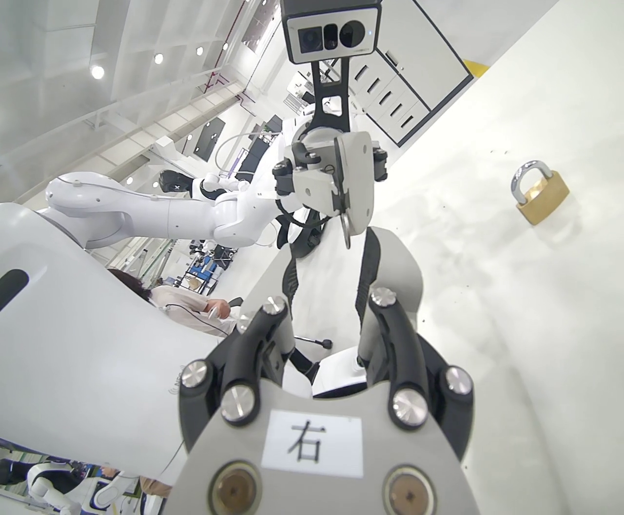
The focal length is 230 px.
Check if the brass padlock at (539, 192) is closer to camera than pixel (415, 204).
yep
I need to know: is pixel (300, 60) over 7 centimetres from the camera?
yep
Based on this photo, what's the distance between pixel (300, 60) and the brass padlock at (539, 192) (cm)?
about 23.7 centimetres
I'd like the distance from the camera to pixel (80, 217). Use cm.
about 37.0 centimetres
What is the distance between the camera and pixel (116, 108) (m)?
about 3.437 metres
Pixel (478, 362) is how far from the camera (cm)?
about 21.0 centimetres
